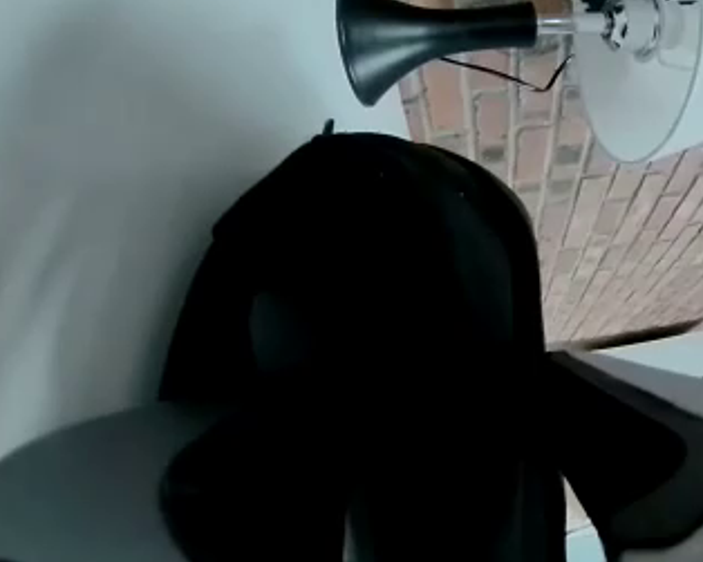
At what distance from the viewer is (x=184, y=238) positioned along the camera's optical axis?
0.10 meters

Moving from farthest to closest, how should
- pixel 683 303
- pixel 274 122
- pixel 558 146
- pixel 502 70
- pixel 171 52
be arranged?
pixel 683 303 → pixel 558 146 → pixel 502 70 → pixel 274 122 → pixel 171 52

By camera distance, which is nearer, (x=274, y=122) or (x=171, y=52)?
(x=171, y=52)

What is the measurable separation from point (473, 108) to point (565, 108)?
0.12m

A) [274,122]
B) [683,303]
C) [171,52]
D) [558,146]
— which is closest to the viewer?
[171,52]

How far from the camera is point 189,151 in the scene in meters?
0.10

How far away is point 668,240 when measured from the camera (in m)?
0.56

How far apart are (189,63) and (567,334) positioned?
1.46 m

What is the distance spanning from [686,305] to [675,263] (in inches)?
19.94

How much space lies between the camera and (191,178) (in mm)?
103

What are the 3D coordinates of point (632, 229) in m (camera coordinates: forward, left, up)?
(0.536, -0.569, 0.079)

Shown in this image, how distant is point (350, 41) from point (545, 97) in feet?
0.93

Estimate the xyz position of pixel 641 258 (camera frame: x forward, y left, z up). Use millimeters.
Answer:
(637, -696, 17)

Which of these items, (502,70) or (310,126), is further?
(502,70)

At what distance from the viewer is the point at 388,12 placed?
0.599 ft

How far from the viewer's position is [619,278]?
2.422 feet

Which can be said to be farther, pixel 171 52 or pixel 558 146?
pixel 558 146

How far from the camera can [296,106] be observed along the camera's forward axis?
6.11 inches

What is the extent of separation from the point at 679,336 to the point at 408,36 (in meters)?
1.69

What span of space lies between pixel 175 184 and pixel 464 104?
37.4 cm

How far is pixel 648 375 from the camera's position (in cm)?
6.8

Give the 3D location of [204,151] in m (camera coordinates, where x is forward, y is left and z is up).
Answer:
(0.106, 0.049, 0.039)

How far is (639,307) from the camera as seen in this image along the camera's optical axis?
3.055 ft
